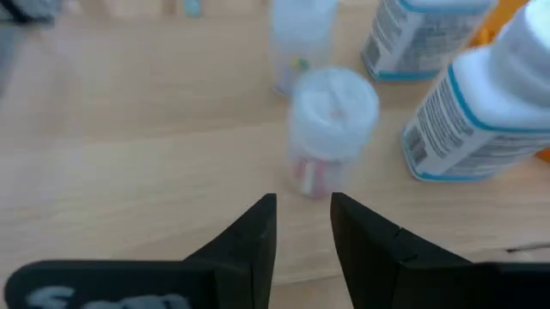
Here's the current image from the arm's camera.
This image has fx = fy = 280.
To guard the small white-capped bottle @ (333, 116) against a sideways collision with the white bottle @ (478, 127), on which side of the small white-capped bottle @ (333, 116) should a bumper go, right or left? right
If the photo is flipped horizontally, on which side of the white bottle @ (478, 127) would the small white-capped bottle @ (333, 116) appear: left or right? right
